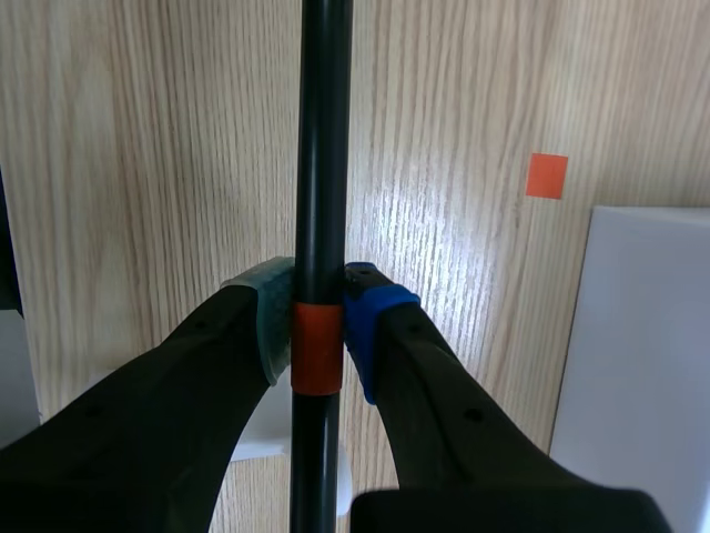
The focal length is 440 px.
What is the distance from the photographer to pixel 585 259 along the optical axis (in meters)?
0.210

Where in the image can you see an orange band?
(316,351)

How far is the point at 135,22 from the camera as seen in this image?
0.136m

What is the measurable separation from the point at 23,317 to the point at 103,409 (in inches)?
4.60

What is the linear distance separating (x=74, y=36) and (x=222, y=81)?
1.76 inches

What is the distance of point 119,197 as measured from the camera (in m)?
0.147

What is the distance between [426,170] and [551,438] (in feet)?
0.552

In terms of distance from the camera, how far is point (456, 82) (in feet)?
0.564

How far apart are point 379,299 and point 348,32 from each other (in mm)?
61

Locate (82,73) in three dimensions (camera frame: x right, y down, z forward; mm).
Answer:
(-88, -60, 136)

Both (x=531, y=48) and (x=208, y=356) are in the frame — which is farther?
(x=531, y=48)

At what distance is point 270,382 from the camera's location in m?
0.106

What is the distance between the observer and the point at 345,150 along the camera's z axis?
0.101m

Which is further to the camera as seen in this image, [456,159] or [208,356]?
[456,159]

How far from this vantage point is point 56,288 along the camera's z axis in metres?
0.148

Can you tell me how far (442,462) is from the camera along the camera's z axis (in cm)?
6.2

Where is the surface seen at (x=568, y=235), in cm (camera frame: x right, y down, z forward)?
(9.9, -1.3, 20.6)
